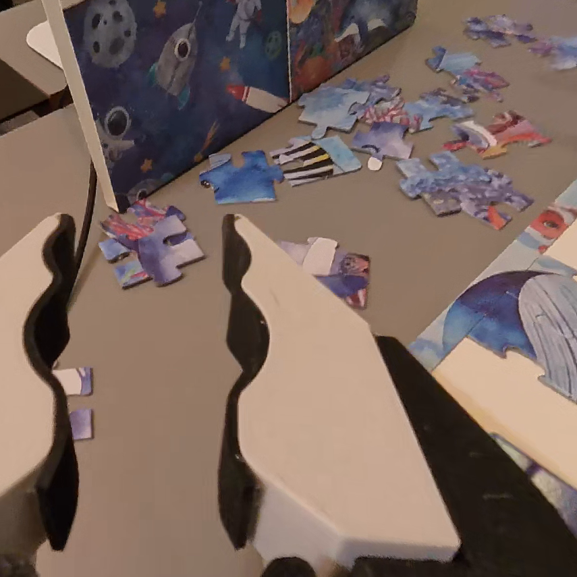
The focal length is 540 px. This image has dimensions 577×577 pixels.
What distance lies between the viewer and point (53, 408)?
7.4cm

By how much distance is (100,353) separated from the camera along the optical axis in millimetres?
236

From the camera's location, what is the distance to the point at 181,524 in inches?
7.69

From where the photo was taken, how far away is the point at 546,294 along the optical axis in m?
0.29

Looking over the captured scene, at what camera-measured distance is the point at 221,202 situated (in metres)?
0.31

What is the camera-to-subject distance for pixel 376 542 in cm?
6.8
